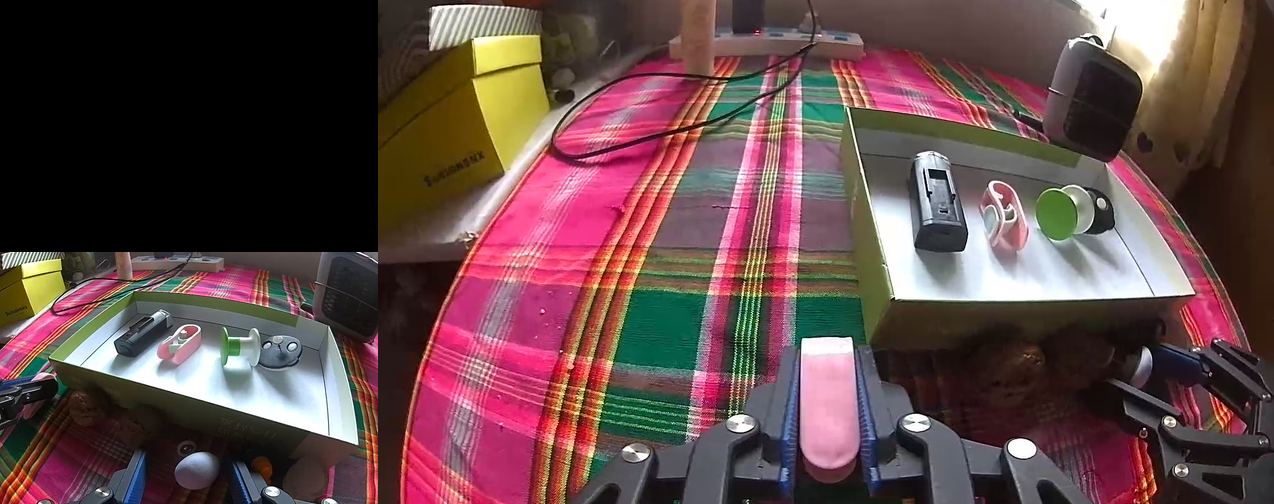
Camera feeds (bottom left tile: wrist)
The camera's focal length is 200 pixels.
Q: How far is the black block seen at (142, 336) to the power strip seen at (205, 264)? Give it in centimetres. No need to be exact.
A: About 32 centimetres.
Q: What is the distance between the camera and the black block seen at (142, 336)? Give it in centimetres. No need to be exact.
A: About 18 centimetres.
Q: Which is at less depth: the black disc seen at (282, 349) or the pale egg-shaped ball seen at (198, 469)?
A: The pale egg-shaped ball.
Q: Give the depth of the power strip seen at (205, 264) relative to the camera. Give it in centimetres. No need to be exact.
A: About 37 centimetres.
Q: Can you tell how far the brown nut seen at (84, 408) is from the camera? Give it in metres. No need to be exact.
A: About 0.13 metres.
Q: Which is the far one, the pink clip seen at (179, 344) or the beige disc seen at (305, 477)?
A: The pink clip.
